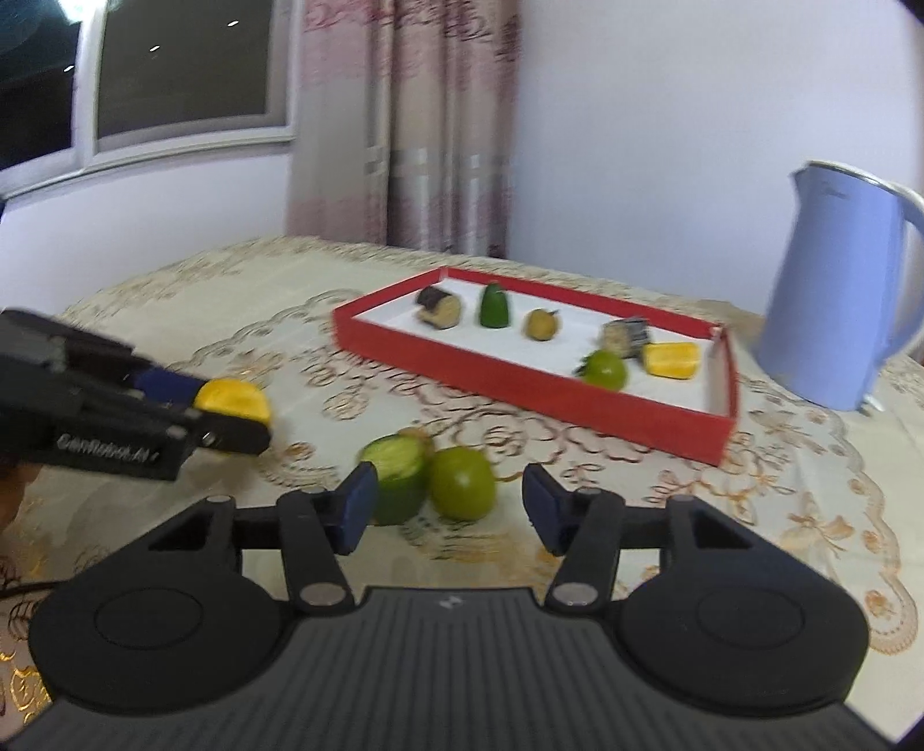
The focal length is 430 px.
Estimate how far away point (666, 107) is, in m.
0.860
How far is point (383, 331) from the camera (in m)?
0.323
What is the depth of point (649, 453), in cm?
24.6
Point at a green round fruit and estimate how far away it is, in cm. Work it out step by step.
Location: (463, 486)
Endpoints: (462, 446), (462, 520)
Size in the image = 520 − 446 = 74 px
Real size ≈ 3.5 cm
Distance from the camera = focal length × real size / size in the image = 430 × 3.5 / 74 = 20.3 cm
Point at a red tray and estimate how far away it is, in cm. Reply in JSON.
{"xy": [691, 434], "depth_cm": 22.9}
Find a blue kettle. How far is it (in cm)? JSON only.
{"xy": [813, 356], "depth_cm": 30.0}
